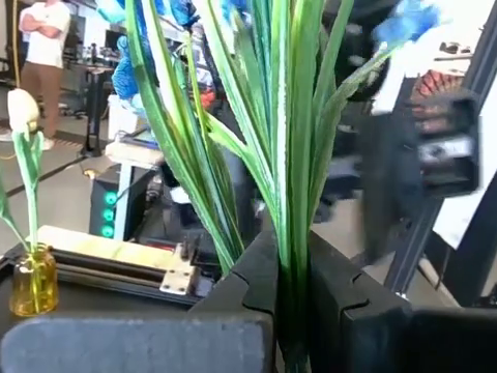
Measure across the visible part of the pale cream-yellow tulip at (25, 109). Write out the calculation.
Actual size ≈ 3.8 cm
Endpoints: (9, 111), (37, 108)
Size in pixels = √((37 − 9)² + (111 − 108)²) = 28 px
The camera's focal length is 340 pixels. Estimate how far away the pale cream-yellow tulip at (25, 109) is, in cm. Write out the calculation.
Distance = focal length × actual size ÷ size in pixels = 340 × 3.8 ÷ 28 = 46.1 cm
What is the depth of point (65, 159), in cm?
366.2
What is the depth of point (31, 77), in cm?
386.6
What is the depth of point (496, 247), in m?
2.273
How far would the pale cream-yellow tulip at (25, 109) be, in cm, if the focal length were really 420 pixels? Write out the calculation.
Distance = focal length × actual size ÷ size in pixels = 420 × 3.8 ÷ 28 = 57.0 cm
